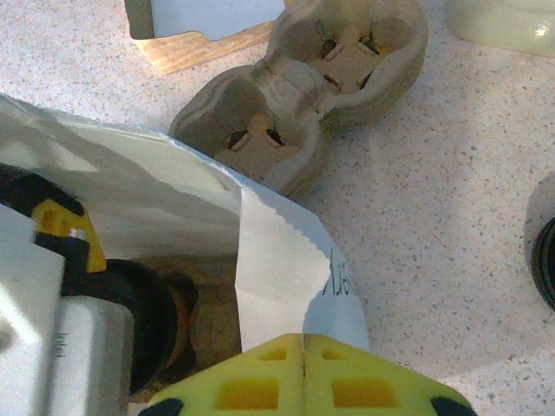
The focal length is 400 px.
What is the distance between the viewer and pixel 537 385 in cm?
27.4

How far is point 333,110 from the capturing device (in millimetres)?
282

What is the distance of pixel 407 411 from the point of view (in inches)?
2.30

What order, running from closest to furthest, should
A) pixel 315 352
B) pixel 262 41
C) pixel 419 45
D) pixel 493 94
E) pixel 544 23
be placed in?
1. pixel 315 352
2. pixel 419 45
3. pixel 544 23
4. pixel 493 94
5. pixel 262 41

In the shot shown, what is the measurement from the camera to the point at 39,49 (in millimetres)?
476

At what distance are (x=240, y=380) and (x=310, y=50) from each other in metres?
0.303

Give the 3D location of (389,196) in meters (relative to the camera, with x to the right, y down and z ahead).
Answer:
(0.094, -0.010, 0.334)

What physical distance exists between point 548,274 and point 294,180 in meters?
0.183

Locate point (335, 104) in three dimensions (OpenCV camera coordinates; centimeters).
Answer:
(4.1, -7.3, 28.0)

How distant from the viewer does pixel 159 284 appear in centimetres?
25.5

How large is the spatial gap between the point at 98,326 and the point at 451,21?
1.221 ft

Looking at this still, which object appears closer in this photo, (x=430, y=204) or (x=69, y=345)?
(x=69, y=345)

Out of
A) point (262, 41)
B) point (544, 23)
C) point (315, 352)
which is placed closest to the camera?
point (315, 352)

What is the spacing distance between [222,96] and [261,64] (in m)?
0.039

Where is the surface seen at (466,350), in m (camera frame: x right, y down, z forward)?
(0.141, 0.107, 0.291)

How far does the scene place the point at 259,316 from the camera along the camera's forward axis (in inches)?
4.60

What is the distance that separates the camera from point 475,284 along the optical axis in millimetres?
300

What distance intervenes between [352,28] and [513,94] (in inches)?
5.85

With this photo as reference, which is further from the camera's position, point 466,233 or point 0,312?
point 466,233

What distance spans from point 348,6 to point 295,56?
5.8cm

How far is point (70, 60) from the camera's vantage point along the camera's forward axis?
460 mm

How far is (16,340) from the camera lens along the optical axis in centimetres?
9.3

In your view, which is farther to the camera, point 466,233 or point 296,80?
point 466,233
